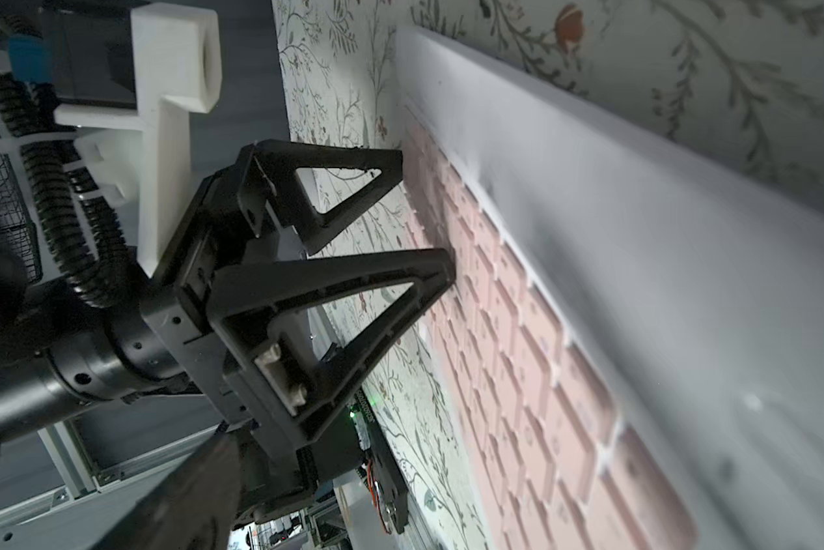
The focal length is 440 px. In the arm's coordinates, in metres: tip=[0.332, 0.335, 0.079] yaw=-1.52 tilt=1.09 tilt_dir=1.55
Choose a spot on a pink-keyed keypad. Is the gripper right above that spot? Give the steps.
Pink-keyed keypad: pixel (588, 518)
Spot straight below the gripper: (558, 400)
Offset right in the picture: about 0.016 m
Offset up in the picture: about -0.019 m
Picture right, in the arm's axes = (cos(yaw), sin(yaw)) = (cos(-1.52), sin(-1.52)) = (0.051, -0.999)
Picture up, in the arm's axes = (-sin(yaw), cos(yaw)) = (0.999, 0.051)
Move = offset right * picture right + offset up * picture up = 0.016 * (0.051, -0.999) + (-0.019) * (0.999, 0.051) = (-0.018, -0.017) m
Goal = tip + move = (0.332, 0.335) + (-0.018, -0.017) = (0.314, 0.318) m
Distance to move = sqrt((-0.018)^2 + (-0.017)^2) = 0.025 m
Lined up (within 0.02 m)? 0.025 >= 0.02, so no
